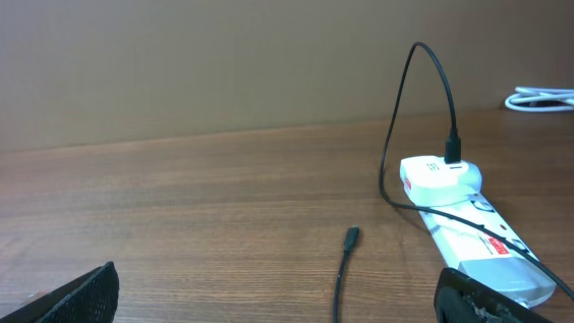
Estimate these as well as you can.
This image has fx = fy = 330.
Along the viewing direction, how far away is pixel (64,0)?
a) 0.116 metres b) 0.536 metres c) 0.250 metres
b

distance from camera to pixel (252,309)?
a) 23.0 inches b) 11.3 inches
b

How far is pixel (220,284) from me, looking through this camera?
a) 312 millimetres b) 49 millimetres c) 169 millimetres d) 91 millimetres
a

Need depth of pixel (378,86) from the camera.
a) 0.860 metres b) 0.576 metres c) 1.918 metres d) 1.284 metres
b

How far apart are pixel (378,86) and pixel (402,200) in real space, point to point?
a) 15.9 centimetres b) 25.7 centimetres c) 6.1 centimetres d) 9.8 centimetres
b

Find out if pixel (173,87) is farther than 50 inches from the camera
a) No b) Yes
a

